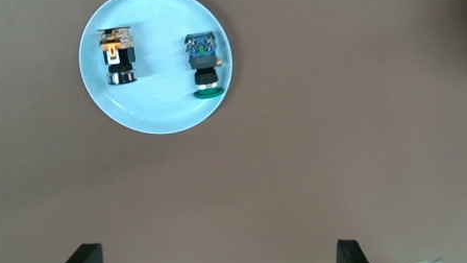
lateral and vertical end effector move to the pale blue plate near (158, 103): Left 10.5 cm / up 2.2 cm
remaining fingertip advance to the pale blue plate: 36.6 cm
